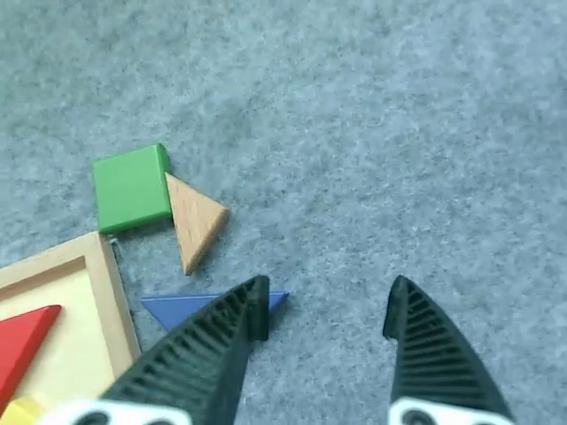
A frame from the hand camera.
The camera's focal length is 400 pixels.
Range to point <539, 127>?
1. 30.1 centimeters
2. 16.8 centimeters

2.

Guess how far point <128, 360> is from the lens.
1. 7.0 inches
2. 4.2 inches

1.

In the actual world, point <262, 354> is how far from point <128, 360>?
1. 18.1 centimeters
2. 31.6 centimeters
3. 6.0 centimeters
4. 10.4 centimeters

3.

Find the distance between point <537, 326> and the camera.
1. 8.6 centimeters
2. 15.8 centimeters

2.

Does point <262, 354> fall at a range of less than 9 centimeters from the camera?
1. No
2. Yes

1.

